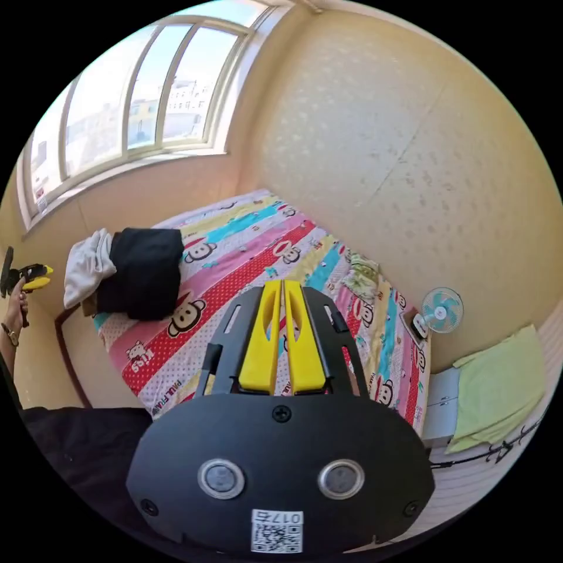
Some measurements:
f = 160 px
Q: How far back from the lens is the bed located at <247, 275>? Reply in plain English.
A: The bed located at <247, 275> lies at roughly 82.1 cm from the camera.
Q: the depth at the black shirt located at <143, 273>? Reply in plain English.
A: Relative to the camera, the black shirt located at <143, 273> sits at a depth of 46.3 cm.
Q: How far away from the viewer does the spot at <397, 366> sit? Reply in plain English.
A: Measured from the camera, the spot at <397, 366> is 80.1 cm away.
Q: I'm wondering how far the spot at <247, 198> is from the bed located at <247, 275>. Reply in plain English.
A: Between the bed located at <247, 275> and the spot at <247, 198>, the distance is 81.9 cm.
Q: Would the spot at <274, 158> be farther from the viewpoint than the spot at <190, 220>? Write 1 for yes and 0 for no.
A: 1
